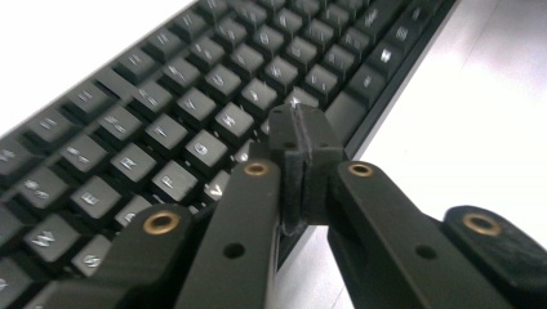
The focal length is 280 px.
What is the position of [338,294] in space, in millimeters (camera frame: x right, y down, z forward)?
(28, 60, 119)

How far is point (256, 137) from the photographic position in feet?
0.43

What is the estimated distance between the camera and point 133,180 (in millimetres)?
112

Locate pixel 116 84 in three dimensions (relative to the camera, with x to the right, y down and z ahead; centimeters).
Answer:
(-7.6, -3.4, 13.5)

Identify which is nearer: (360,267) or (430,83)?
(360,267)

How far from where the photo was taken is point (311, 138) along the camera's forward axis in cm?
8.8

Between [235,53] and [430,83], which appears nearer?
[235,53]

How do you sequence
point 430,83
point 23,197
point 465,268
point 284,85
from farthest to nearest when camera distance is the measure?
point 430,83 > point 284,85 > point 23,197 > point 465,268

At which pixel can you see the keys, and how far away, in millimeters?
(165, 133), 123 millimeters

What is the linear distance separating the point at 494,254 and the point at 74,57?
0.21m

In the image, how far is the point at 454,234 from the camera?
6.1 centimetres

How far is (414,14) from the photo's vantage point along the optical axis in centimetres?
17.5

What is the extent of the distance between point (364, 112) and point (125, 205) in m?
0.12

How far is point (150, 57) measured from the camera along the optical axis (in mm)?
140

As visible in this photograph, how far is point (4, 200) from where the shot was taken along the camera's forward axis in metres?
0.11

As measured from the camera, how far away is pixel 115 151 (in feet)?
0.39

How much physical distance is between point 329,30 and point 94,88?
126 millimetres

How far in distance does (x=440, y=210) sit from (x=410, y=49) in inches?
3.74
